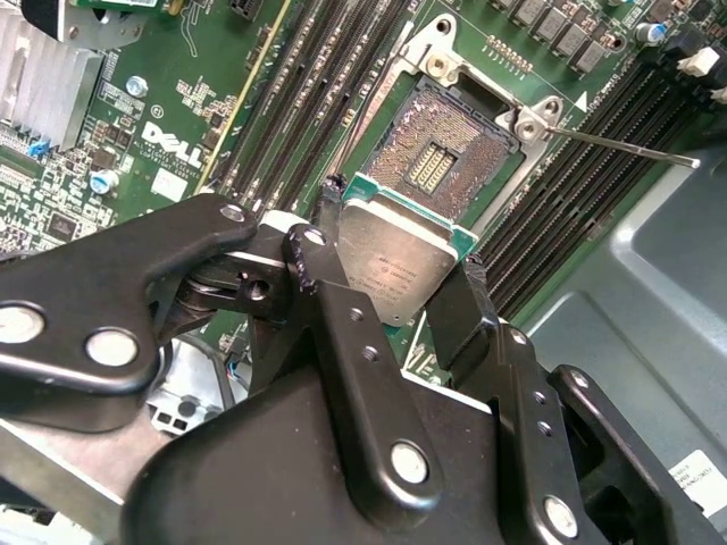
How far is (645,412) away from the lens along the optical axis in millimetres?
157

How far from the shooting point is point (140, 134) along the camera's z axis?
0.19 metres

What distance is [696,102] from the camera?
0.17m

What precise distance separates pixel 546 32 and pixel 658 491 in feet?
0.51

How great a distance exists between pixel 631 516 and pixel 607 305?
0.12 meters

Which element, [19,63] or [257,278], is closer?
[257,278]

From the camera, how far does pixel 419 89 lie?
179 mm

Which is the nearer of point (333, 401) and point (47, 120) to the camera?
point (333, 401)

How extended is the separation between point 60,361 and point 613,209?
0.22 m

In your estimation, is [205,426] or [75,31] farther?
[75,31]

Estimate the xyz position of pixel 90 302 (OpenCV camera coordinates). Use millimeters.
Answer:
(-40, 5, 66)

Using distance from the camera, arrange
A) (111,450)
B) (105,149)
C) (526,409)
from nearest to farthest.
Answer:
(111,450) → (526,409) → (105,149)

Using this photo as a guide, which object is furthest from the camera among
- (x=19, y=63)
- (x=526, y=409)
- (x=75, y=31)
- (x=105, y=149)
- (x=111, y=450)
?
(x=105, y=149)

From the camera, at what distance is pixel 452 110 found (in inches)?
7.24

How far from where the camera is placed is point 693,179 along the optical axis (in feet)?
0.63

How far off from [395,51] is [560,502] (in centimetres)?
16.1

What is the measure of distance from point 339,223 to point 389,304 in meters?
0.04

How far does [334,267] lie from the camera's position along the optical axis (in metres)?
0.11

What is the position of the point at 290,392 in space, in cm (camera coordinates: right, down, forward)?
(-1.2, 2.0, 7.4)

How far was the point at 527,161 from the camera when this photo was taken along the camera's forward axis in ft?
0.64

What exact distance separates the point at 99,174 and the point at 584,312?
224mm

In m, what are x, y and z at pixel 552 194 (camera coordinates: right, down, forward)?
(0.086, -0.034, 0.202)

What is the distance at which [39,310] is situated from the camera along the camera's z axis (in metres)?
0.06
